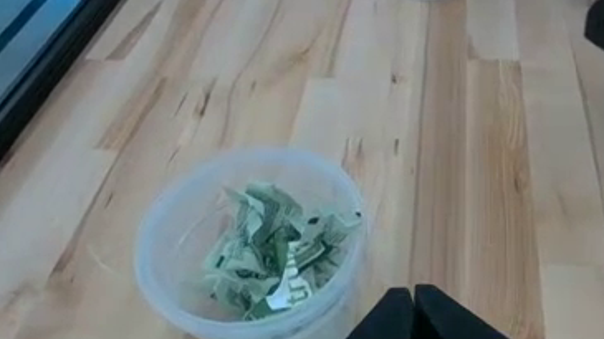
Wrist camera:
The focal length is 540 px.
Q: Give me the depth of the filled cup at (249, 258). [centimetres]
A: around 25.9 centimetres
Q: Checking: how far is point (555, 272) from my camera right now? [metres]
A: around 0.293 metres
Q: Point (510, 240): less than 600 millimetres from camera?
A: yes
